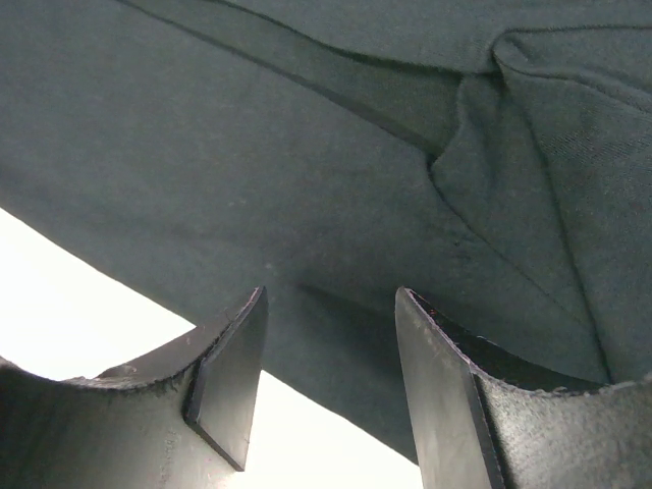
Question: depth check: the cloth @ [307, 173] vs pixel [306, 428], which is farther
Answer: pixel [306, 428]

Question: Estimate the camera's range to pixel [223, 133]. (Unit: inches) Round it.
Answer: 6 in

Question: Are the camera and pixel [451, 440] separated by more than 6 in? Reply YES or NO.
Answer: NO

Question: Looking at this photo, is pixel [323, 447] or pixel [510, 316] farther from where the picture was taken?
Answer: pixel [323, 447]

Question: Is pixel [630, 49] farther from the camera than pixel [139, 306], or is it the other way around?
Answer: pixel [139, 306]

